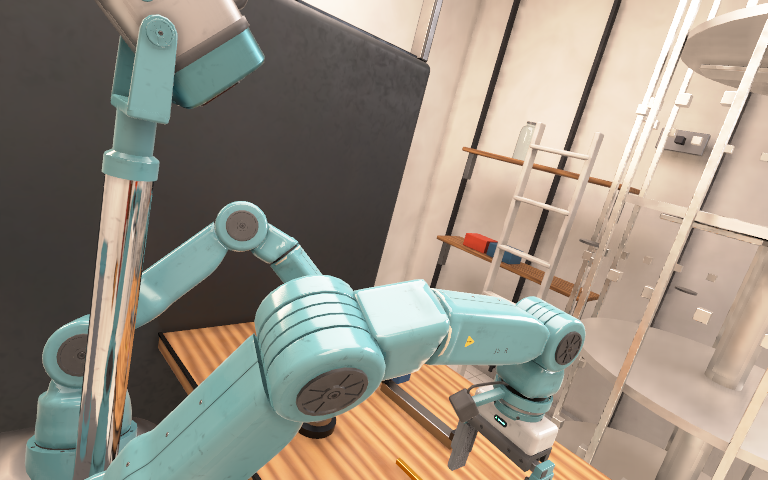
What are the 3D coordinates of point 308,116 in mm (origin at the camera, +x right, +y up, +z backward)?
(-227, 371, -1311)

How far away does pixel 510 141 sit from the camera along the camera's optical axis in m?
3.35

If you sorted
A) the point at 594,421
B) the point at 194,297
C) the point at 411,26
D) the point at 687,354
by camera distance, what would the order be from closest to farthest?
the point at 194,297, the point at 687,354, the point at 594,421, the point at 411,26

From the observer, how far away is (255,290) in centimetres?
139.3

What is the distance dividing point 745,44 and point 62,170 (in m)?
2.05

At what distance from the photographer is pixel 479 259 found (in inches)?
139.09

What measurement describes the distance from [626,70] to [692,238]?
113.1 centimetres

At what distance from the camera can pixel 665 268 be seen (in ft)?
4.34

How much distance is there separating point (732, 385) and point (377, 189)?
1.50 m

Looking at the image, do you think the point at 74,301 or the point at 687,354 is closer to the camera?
the point at 74,301

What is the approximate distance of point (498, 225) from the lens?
341.6 centimetres

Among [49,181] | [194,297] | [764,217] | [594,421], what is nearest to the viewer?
[49,181]

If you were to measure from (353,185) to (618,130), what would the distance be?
2.13 metres

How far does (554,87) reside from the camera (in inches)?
122.73

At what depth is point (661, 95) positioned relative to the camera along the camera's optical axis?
1492 mm

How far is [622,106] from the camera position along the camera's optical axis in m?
2.80

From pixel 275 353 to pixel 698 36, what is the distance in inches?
72.18

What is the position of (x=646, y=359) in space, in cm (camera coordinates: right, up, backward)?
(102.8, -46.8, -170.9)

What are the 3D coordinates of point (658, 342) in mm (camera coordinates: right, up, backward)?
(1238, -462, -1967)

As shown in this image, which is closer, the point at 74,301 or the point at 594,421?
the point at 74,301

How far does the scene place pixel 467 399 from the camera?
48.3 cm

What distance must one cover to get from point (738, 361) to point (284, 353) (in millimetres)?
1912

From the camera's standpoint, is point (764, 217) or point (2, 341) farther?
point (764, 217)
